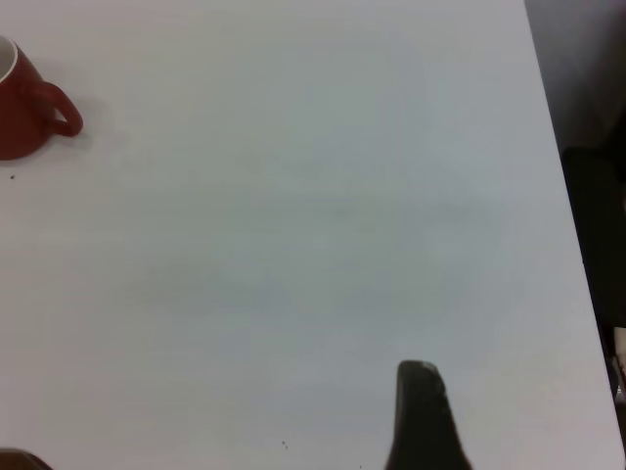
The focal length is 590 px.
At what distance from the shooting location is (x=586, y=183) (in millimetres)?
1015

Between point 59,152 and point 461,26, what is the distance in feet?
1.465

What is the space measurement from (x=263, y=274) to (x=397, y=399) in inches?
6.03

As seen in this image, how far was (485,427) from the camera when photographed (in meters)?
0.454

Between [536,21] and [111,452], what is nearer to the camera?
[111,452]

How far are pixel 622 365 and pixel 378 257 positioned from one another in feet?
1.516

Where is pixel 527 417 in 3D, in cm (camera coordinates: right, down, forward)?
(16.7, 13.5, 45.7)

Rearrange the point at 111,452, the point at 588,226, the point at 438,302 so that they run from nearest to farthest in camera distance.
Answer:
the point at 111,452 < the point at 438,302 < the point at 588,226

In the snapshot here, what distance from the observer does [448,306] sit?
502 mm

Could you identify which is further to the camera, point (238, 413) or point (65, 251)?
point (65, 251)

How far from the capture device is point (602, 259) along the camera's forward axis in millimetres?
936

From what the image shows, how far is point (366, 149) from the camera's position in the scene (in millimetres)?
584

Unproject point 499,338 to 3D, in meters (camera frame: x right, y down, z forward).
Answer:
(0.156, 0.080, 0.488)

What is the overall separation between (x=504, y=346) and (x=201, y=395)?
0.245 meters

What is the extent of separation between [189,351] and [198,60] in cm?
32.6

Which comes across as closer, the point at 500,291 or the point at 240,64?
the point at 500,291

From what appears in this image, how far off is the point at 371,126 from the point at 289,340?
0.238 meters

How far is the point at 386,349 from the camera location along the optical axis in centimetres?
48.4

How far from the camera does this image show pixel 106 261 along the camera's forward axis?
1.719 feet

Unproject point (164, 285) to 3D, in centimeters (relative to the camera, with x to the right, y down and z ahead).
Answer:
(-12.3, 3.9, 51.2)

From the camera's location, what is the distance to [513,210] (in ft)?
1.800

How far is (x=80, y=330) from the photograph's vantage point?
493mm

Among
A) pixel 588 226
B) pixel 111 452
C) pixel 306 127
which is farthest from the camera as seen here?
pixel 588 226
